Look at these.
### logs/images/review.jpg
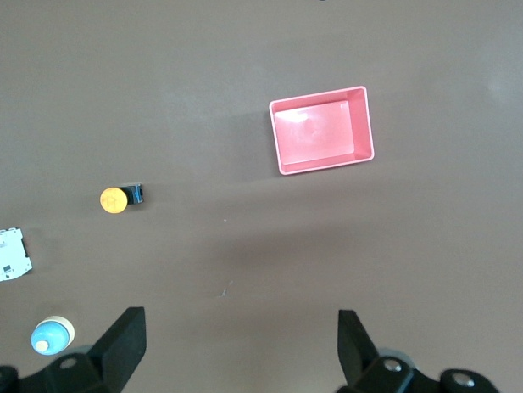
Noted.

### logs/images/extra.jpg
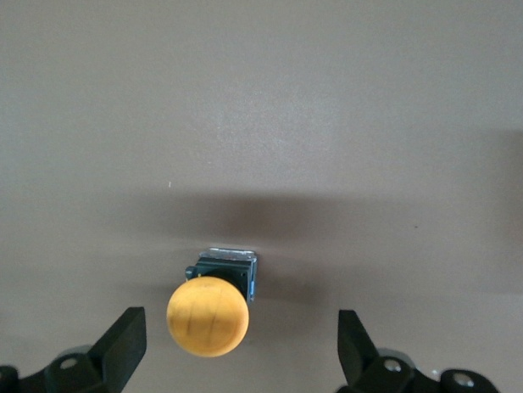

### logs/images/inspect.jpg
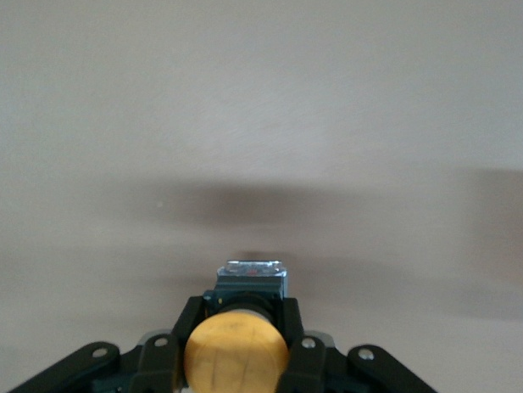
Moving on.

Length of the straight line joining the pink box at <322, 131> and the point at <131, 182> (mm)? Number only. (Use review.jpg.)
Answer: 334
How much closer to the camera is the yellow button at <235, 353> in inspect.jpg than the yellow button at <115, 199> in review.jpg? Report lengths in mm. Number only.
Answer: 370
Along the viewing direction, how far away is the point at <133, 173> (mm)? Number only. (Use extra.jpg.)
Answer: 227
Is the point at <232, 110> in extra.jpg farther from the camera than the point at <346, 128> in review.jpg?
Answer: no
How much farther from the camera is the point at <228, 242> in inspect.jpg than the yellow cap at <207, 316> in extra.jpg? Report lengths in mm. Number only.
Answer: 82
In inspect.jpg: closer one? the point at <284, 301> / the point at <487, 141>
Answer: point at <284, 301>
